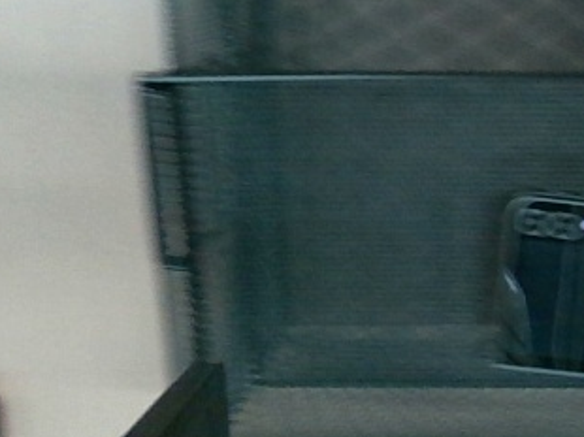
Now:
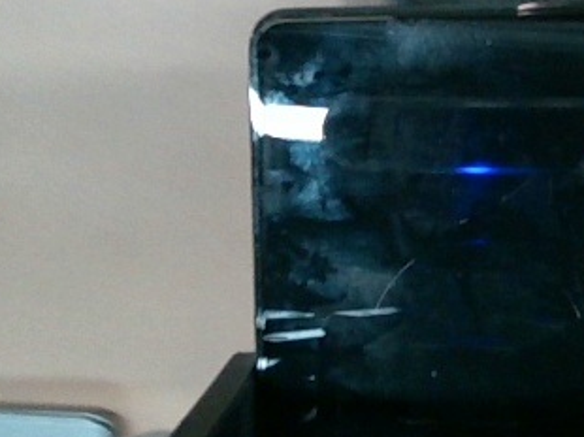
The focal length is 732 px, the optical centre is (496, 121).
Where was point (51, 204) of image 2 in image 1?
out of view
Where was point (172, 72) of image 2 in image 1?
[45, 120]
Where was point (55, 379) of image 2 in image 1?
out of view
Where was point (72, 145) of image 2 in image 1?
out of view
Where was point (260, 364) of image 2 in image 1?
on the gripper
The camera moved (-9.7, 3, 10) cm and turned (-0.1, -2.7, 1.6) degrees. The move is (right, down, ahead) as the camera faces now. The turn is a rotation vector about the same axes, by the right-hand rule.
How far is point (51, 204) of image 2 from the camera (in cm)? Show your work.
Match in image 1: out of view, so can't triangulate
Depth ≈ 37.7 cm
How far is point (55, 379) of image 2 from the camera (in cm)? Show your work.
Match in image 1: out of view, so can't triangulate
Depth ≈ 39.7 cm
